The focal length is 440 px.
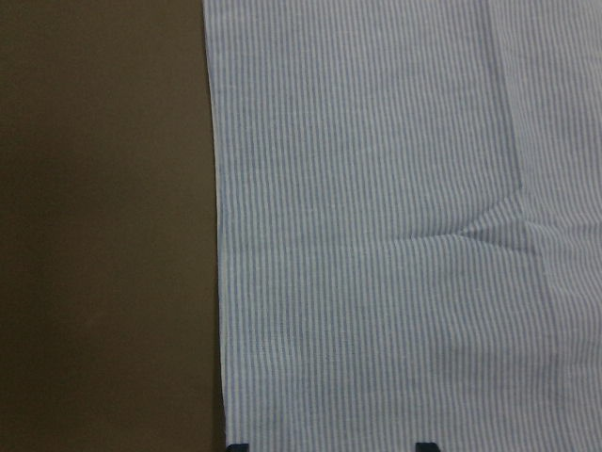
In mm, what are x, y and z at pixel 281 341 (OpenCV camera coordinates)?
(-8, 44, 170)

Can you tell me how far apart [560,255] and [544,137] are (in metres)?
0.055

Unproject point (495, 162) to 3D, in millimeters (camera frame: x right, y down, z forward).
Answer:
(86, -29, 193)

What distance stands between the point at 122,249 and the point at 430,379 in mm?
131

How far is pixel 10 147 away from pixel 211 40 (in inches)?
3.66

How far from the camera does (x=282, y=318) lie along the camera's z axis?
17.2 cm

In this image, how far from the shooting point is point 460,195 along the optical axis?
0.614ft

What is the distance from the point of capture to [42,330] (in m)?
0.163

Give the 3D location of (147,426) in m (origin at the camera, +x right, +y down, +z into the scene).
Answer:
(-0.056, 0.072, 0.160)

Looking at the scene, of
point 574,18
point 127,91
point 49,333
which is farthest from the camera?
point 574,18

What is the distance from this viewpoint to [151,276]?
0.559ft

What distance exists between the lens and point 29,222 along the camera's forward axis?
0.556 feet

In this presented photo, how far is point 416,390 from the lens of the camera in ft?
0.561

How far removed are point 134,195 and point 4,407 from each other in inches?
3.52

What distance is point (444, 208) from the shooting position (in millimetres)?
185

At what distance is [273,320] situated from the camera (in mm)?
171

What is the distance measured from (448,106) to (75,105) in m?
0.159

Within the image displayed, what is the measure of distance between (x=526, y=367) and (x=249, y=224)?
0.411 ft

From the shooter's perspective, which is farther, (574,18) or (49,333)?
(574,18)

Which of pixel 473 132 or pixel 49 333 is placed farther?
pixel 473 132

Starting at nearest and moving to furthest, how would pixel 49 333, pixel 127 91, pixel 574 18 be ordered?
1. pixel 49 333
2. pixel 127 91
3. pixel 574 18

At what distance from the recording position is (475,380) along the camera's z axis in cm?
17.4

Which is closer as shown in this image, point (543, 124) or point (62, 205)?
point (62, 205)
